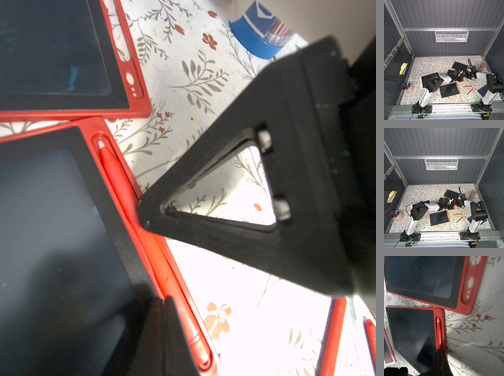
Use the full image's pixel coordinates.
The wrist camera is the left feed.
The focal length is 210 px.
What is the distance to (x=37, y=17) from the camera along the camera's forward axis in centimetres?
11.1

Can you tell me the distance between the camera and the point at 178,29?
178 mm

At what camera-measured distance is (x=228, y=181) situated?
15.3 centimetres

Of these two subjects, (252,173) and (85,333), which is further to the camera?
(252,173)

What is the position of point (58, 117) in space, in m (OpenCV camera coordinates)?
(-0.068, -0.035, 0.102)

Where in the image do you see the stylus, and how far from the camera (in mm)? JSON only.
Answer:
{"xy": [113, 169], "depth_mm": 109}

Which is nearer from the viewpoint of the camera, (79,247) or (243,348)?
(79,247)

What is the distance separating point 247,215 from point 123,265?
9.1cm

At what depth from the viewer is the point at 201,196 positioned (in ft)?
0.448

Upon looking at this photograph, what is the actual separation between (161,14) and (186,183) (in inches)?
6.36

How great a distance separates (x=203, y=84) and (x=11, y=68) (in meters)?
0.127

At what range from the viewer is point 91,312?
3.38 inches

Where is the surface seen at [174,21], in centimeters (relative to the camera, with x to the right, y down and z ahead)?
(-1.2, -13.2, 17.8)

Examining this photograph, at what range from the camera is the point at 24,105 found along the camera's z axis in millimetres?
94

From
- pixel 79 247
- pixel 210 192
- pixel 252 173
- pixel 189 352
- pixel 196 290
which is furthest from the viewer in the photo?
pixel 252 173

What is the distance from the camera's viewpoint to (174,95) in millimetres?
152

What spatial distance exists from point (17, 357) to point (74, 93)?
0.114m

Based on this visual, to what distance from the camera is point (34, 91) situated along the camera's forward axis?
0.322 ft
